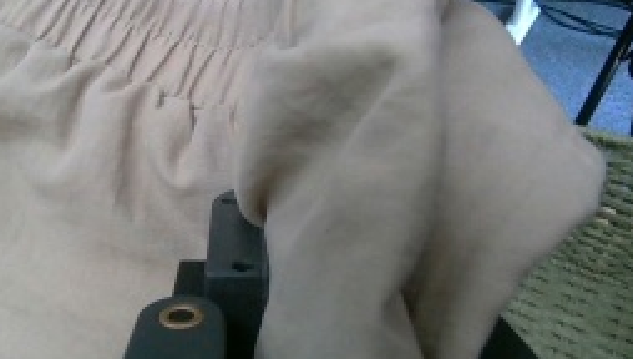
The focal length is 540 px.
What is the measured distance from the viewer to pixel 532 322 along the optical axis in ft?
1.195

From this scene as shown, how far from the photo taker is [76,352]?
9.1 centimetres

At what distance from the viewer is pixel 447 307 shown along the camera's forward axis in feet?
0.207

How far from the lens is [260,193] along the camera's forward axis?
2.95 inches

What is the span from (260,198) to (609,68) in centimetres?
105.3

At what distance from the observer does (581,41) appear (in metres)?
1.792

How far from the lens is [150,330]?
0.065 meters

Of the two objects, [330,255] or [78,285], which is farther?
[78,285]

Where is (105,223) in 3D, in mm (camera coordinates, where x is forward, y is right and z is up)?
(98, -40, -8)

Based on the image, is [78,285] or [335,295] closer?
[335,295]

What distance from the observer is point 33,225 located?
0.327 ft

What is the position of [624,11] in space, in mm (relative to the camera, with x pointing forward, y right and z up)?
(1900, 959, 528)

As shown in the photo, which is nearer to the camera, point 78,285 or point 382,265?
point 382,265

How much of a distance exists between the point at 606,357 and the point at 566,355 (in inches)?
0.85

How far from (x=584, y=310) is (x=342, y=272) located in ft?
1.184

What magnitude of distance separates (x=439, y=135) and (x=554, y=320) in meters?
0.352

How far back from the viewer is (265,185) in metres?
0.074

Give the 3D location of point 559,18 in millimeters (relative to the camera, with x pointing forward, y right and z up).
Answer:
(1895, 766, 512)

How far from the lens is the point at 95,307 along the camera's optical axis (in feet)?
0.309

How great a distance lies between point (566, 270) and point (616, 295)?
0.032 meters
